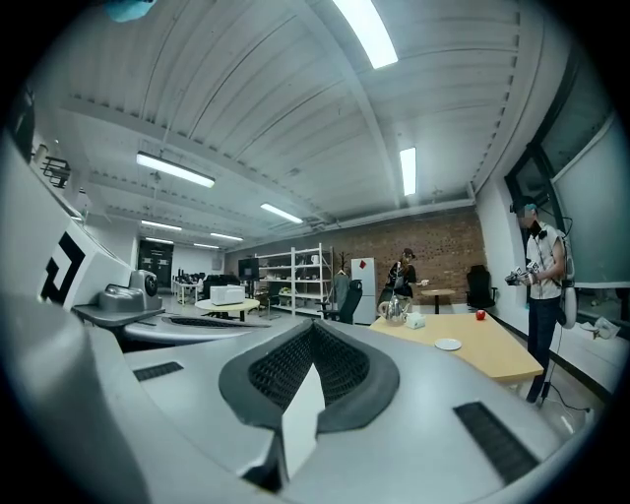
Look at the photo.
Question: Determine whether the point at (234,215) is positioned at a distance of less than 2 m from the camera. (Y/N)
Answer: N.

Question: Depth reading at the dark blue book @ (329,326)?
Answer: There isn't a dark blue book in this view.

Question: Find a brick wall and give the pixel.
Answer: (444,236)

